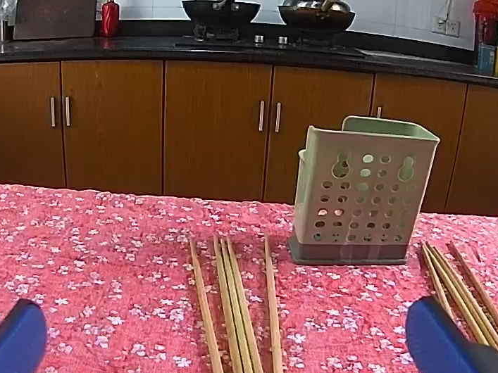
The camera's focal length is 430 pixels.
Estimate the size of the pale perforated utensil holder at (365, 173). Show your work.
Actual span: about 15.1 cm
Opposite edges: (354, 264), (373, 118)
Span in pixels = sqrt((373 - 354)^2 + (264 - 118)^2) = 147 px
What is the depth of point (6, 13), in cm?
172.2
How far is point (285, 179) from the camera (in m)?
1.571
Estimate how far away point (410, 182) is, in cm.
39.3
